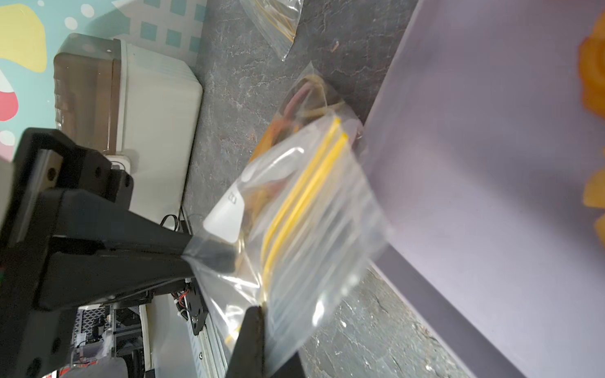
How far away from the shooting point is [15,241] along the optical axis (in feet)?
0.333

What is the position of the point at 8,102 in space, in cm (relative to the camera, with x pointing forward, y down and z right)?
(43.3, -15.2, -55.8)

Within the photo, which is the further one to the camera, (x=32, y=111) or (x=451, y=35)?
(x=32, y=111)

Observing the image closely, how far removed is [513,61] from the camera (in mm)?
128

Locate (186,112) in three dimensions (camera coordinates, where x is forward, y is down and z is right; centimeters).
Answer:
(46.0, -12.9, -20.9)

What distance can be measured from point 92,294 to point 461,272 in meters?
0.168

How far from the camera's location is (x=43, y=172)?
114mm

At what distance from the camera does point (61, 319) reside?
0.114m

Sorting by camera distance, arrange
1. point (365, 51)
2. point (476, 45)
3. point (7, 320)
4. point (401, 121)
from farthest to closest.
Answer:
point (365, 51) → point (401, 121) → point (476, 45) → point (7, 320)

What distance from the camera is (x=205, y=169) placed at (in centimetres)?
44.9

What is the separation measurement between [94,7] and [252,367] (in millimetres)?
629

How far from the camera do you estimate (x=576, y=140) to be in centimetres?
11.5

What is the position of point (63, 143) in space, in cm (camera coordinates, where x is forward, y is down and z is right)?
(12.3, -2.1, -12.3)

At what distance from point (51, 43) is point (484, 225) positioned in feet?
2.192

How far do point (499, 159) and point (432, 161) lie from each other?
28 mm

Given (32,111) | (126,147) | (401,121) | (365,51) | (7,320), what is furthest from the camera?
(32,111)

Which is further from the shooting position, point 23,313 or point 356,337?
point 356,337

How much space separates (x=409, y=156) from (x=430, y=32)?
62 mm

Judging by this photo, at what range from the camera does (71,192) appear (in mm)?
111

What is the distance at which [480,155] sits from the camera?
0.137m

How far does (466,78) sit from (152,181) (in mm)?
501

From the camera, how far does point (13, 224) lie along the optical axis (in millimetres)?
103
